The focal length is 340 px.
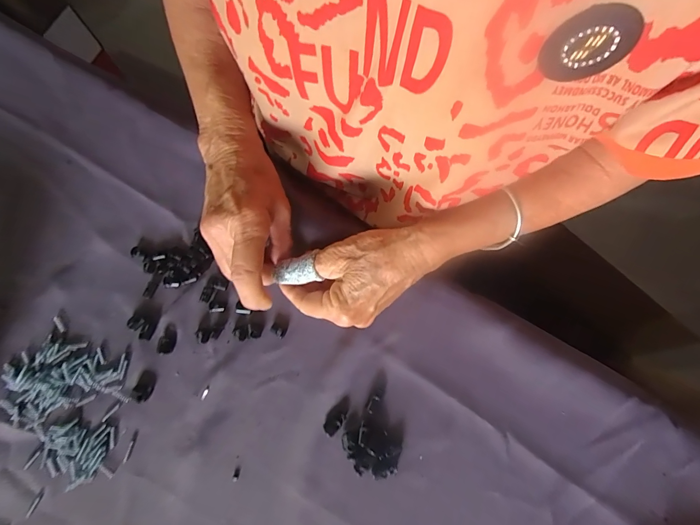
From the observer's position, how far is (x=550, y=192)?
9.65 inches

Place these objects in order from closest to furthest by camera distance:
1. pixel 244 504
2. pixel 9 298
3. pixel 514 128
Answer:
pixel 514 128 < pixel 244 504 < pixel 9 298

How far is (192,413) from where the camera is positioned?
293 millimetres

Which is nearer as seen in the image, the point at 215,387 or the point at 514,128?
the point at 514,128

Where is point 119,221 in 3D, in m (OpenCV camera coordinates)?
(-0.222, -0.040, 0.329)

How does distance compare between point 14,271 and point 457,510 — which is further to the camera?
point 14,271

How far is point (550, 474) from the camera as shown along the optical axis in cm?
28.8

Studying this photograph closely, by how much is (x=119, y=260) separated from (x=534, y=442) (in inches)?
15.85

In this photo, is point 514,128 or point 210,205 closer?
point 514,128

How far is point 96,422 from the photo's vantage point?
29.0cm

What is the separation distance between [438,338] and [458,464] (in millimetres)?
105

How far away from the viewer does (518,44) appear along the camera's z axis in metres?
0.148

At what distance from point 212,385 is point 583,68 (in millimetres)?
331

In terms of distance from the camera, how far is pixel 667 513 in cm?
28.1

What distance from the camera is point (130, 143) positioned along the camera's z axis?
352 millimetres

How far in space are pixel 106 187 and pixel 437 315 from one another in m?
0.342

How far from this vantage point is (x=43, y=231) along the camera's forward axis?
0.324 metres

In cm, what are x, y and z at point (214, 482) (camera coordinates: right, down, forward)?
(-11.2, 18.1, 28.1)

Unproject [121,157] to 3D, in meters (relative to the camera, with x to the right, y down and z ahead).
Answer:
(-0.230, -0.106, 0.344)

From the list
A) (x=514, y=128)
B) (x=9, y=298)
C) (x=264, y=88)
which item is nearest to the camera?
(x=514, y=128)

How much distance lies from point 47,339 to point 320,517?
11.06 inches

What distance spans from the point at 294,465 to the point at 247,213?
210 millimetres

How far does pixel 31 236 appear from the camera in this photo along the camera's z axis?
322 millimetres
